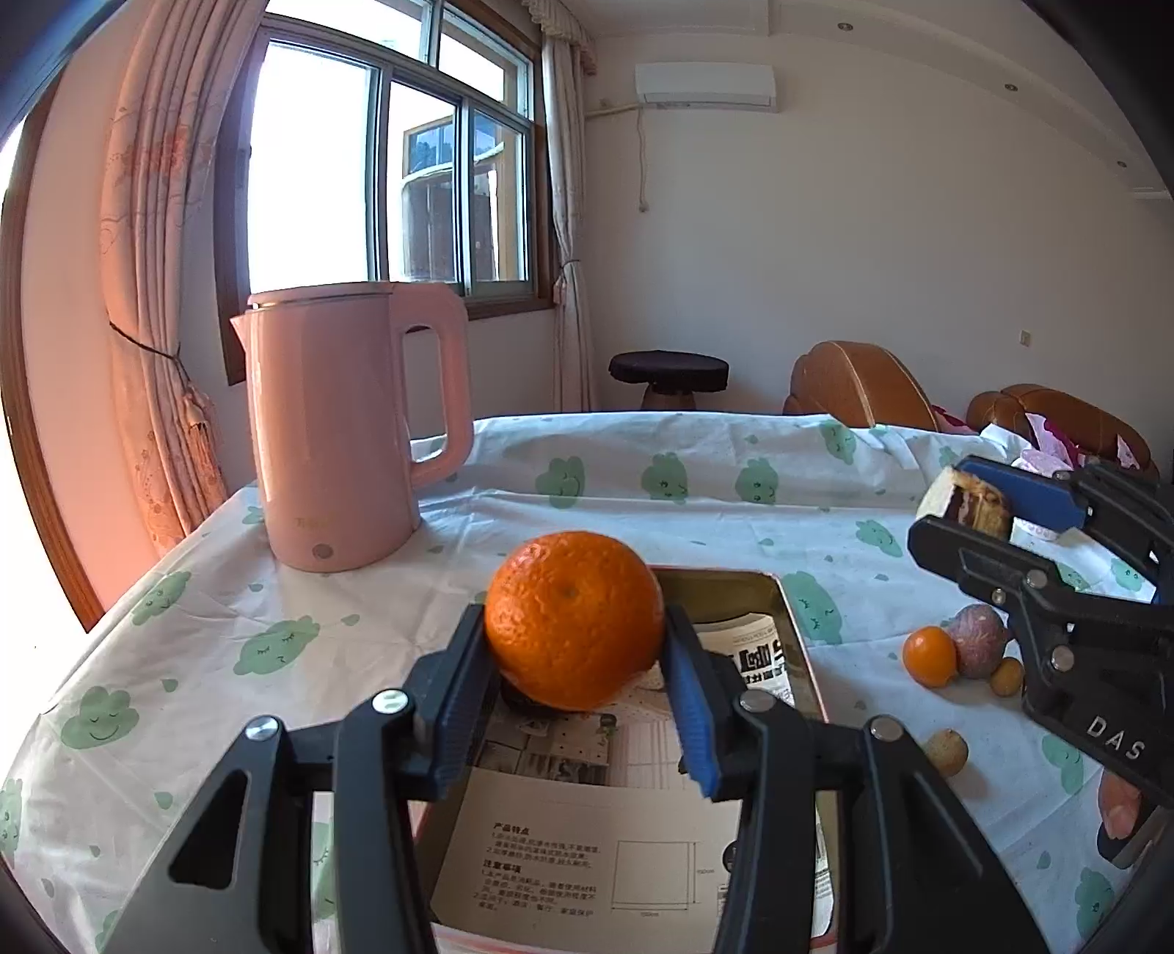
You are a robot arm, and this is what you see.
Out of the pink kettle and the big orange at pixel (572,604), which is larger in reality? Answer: the pink kettle
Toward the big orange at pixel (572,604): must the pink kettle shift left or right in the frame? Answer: right
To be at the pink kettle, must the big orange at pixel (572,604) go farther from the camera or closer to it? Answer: farther
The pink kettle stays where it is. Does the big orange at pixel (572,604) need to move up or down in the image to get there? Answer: up
